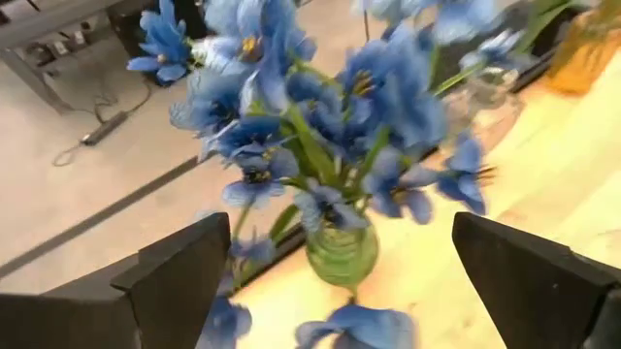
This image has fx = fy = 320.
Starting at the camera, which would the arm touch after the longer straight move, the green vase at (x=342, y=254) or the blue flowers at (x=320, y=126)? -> the green vase
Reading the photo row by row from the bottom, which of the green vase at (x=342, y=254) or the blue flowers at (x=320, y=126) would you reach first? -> the green vase
